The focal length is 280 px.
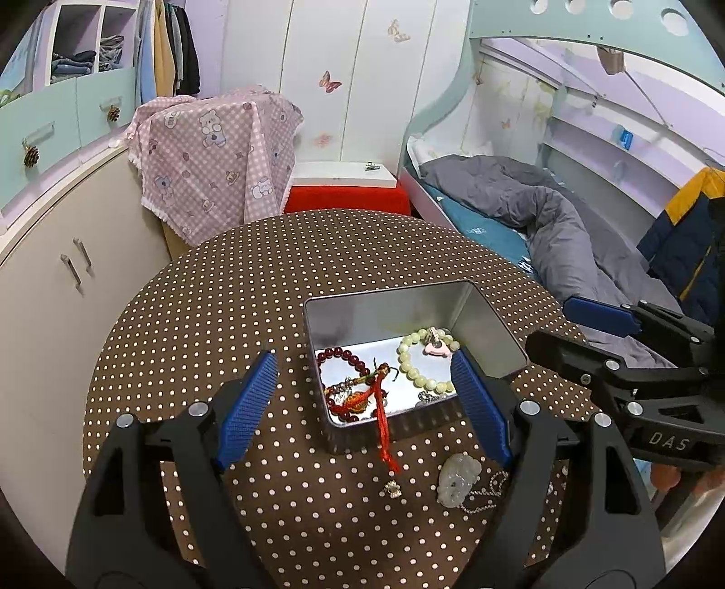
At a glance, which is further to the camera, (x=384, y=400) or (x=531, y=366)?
(x=531, y=366)

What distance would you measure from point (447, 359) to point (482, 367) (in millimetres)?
36

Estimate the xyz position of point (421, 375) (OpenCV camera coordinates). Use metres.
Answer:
(0.048, 0.079, 0.220)

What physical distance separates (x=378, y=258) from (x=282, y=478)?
0.863 ft

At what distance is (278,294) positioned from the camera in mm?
275

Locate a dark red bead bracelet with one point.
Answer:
(345, 356)

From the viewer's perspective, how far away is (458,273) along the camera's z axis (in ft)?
1.123

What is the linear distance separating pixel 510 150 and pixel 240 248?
2004 mm

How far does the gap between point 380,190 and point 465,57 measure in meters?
1.030

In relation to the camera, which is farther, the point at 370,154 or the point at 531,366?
the point at 370,154

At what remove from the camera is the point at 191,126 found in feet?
2.217

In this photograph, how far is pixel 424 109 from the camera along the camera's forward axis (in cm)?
142.3

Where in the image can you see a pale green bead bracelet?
[413, 371]

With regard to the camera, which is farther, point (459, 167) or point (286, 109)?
point (459, 167)

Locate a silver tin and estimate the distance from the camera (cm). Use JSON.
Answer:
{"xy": [487, 324], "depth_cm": 20.7}

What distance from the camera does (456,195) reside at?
122.1 centimetres

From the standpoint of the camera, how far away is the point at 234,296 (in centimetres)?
26.4

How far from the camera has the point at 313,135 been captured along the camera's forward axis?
1.432 metres

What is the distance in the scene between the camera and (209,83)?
3.321 ft

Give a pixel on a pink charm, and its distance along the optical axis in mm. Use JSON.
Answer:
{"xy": [437, 348], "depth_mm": 242}

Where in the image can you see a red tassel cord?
(383,422)

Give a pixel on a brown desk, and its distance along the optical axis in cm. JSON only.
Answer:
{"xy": [254, 281], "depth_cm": 28.5}

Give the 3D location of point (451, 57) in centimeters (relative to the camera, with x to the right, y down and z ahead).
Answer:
(51.6, -131.4, 120.4)
